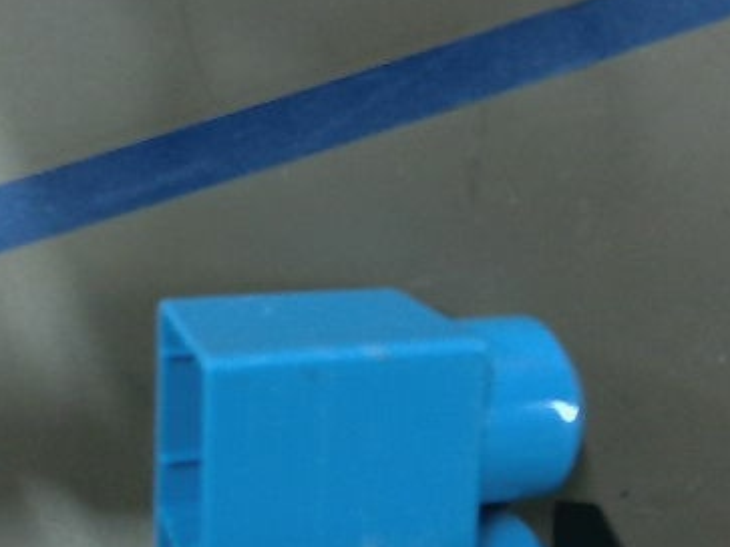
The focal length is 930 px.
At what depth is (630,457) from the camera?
16.0 cm

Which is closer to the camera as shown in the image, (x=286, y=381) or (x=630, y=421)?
(x=286, y=381)

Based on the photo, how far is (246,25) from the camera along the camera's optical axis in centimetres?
14.0

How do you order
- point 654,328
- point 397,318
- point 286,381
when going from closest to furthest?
point 286,381 < point 397,318 < point 654,328

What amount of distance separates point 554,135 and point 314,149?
1.50 inches

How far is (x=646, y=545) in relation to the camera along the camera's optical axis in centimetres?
14.2

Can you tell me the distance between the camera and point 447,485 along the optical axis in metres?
0.124

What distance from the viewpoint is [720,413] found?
6.31 inches

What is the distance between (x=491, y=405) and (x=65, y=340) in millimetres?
67

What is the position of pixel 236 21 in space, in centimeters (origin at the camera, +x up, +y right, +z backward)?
(3.8, -2.0, -13.9)

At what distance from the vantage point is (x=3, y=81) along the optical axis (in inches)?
5.44

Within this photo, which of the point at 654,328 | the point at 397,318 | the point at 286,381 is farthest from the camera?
the point at 654,328

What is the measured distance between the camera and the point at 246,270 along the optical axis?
0.147 m

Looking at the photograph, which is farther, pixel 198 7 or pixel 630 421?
pixel 630 421

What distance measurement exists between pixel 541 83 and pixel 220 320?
6.3cm

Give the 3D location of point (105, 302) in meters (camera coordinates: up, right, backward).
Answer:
(-0.005, -0.041, -0.147)

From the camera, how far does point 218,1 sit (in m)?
0.138

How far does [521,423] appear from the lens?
0.131 meters

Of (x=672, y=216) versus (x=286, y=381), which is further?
(x=672, y=216)

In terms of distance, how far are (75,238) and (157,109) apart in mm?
24

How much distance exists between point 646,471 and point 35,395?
102 millimetres

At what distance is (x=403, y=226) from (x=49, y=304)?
5.7 centimetres

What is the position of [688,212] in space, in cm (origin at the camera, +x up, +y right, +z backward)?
(1.0, 5.3, -15.2)
